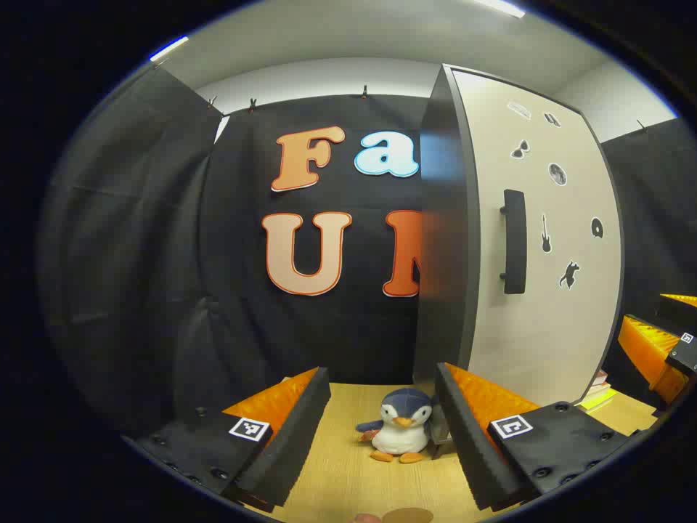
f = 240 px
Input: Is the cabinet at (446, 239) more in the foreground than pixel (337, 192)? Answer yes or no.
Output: Yes
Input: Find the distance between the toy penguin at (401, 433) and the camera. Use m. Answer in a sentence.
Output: From where the picture was taken, the toy penguin at (401, 433) is about 0.337 m away.
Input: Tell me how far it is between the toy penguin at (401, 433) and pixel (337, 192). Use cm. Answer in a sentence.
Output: Measured in 3D, the distance from the toy penguin at (401, 433) to pixel (337, 192) is 79.9 cm.
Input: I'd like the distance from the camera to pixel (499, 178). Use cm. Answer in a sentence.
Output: The range from the camera to pixel (499, 178) is 24.5 cm.
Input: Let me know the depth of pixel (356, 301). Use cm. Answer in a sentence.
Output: The camera sees pixel (356, 301) at a depth of 72.4 cm.
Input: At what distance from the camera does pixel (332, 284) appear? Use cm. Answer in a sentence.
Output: The camera sees pixel (332, 284) at a depth of 73.8 cm.
